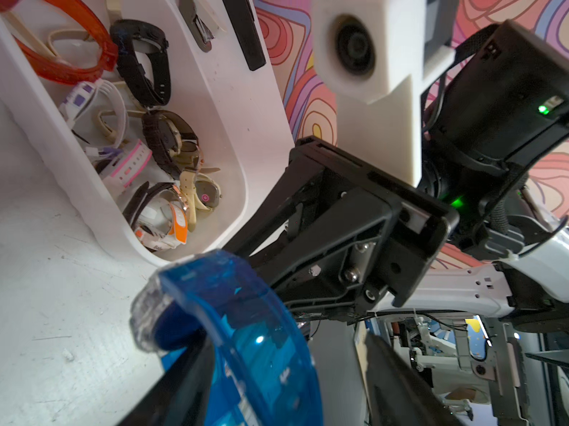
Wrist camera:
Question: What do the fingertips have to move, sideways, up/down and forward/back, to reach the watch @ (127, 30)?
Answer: Left: 14.1 centimeters, up: 12.7 centimeters, forward: 19.8 centimeters.

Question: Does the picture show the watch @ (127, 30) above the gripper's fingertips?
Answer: Yes.

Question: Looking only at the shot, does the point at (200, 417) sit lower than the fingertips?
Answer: Yes.

